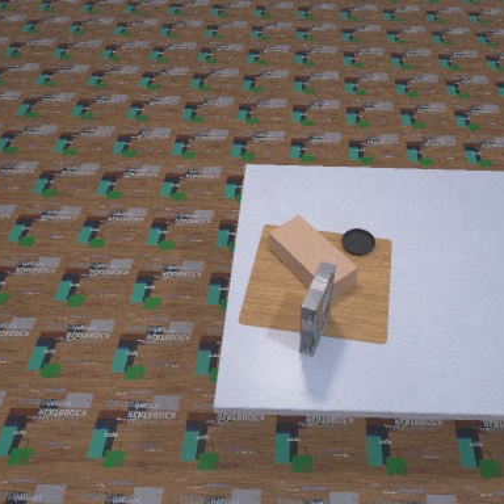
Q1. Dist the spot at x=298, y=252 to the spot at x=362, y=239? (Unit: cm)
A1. 18.5

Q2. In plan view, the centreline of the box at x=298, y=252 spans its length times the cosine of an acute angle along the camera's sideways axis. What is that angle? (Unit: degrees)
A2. 54

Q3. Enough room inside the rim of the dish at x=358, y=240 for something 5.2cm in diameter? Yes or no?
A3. Yes.

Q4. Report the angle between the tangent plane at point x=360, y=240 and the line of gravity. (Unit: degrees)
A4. 89

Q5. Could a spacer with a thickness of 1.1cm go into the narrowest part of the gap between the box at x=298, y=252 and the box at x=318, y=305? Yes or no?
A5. Yes.

